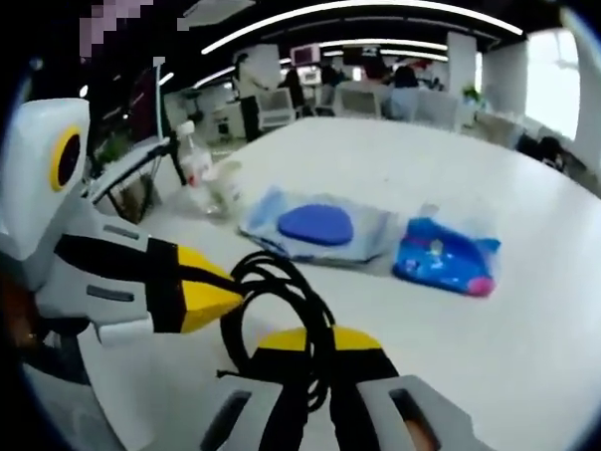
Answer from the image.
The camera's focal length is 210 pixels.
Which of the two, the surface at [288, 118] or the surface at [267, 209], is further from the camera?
The surface at [288, 118]
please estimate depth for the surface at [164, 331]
7.9 cm
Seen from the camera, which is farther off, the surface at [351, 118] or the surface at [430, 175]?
The surface at [351, 118]
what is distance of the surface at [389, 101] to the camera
155.9 cm
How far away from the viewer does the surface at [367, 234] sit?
25.6 cm
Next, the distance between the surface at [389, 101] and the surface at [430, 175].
165.4 cm
